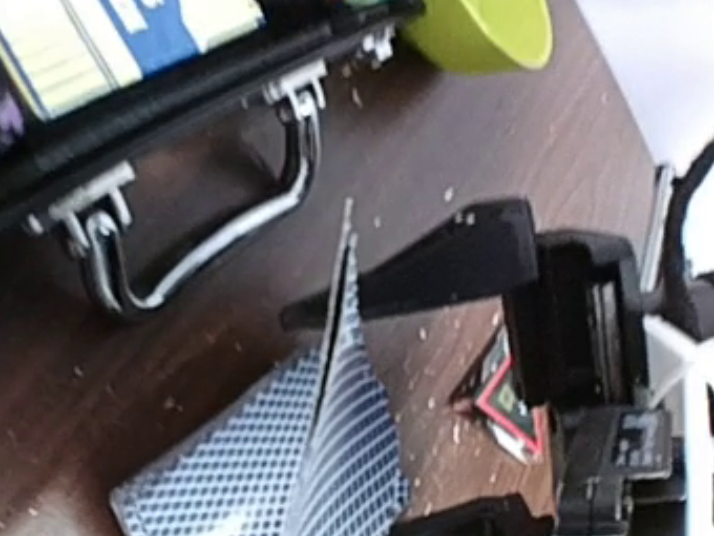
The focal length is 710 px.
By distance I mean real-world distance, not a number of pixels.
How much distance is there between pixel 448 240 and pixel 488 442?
0.521 ft

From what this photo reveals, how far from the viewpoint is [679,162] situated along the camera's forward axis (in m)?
0.671

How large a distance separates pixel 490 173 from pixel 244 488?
0.802 feet

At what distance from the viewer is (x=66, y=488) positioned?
0.165 metres

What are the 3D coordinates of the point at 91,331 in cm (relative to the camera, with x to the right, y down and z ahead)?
(-7.2, 1.7, 18.2)

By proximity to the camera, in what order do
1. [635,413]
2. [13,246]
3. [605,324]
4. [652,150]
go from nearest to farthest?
1. [635,413]
2. [13,246]
3. [605,324]
4. [652,150]

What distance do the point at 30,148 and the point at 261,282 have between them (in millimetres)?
100

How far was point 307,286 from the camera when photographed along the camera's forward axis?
9.80 inches

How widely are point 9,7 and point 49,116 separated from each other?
1.24 inches

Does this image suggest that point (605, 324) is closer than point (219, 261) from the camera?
Yes

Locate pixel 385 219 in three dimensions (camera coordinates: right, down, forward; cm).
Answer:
(1.2, -2.0, 29.2)

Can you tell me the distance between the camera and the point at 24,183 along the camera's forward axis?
14.2cm

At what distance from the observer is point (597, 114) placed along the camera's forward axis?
545mm

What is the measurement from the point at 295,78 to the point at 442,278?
0.084 meters

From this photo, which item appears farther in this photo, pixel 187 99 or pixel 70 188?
pixel 187 99

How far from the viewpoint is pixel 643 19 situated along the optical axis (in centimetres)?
60.5

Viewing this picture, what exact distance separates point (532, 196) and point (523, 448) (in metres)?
0.152

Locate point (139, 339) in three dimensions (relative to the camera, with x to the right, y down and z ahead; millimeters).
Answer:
(-61, 20, 193)

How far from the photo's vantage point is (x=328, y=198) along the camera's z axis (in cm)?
26.9

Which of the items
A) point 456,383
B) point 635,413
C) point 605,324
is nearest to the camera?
point 635,413

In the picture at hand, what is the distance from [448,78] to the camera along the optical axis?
0.365 meters

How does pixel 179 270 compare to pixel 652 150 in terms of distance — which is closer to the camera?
pixel 179 270

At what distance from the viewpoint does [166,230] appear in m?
0.209
